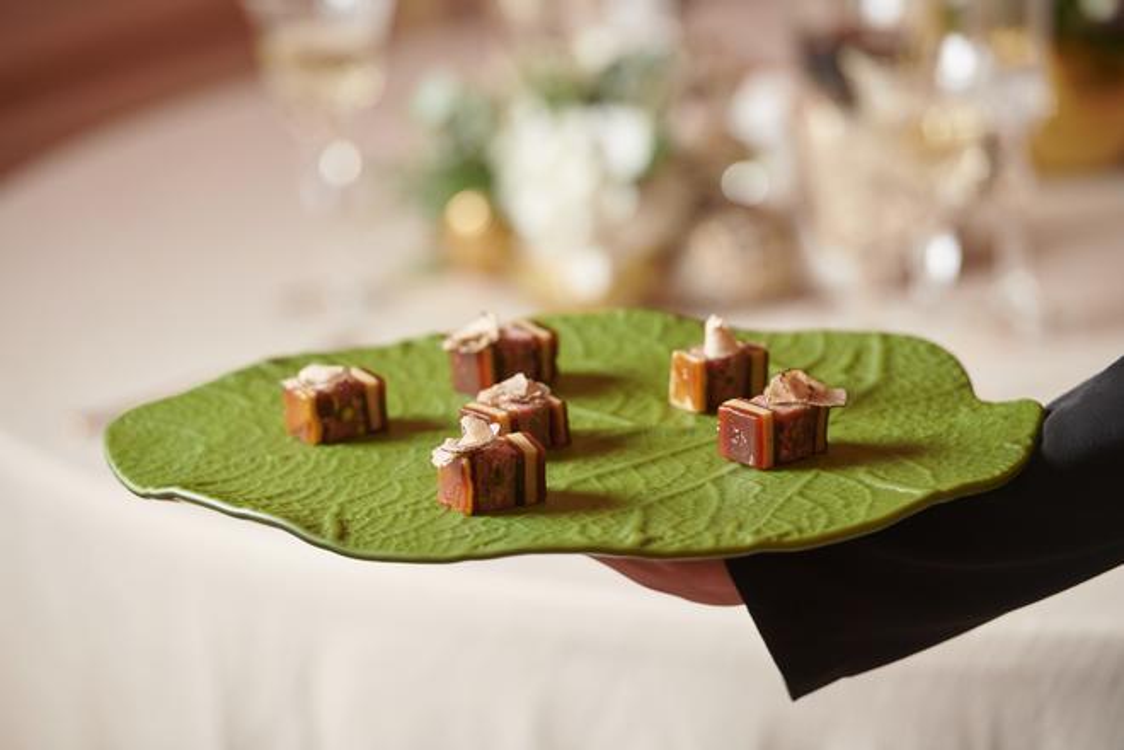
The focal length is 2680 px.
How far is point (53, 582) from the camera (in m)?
1.32
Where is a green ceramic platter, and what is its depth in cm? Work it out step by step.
Location: (610, 454)
Endpoints: (113, 467), (1032, 440)
Size in pixels = √((1032 − 113)² + (467 − 440)²) = 919 px
Real size ≈ 35.0 cm
Depth = focal length × real size / size in pixels = 2680 × 35.0 / 919 = 102.1 cm
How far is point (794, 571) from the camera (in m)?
1.00
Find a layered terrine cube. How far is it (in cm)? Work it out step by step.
Location: (777, 423)
Endpoints: (719, 447), (845, 396)
Size in pixels = √((845 − 719)² + (447 − 396)²) = 136 px
Real size ≈ 5.1 cm
Depth = focal length × real size / size in pixels = 2680 × 5.1 / 136 = 100.5 cm
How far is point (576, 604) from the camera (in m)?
1.15
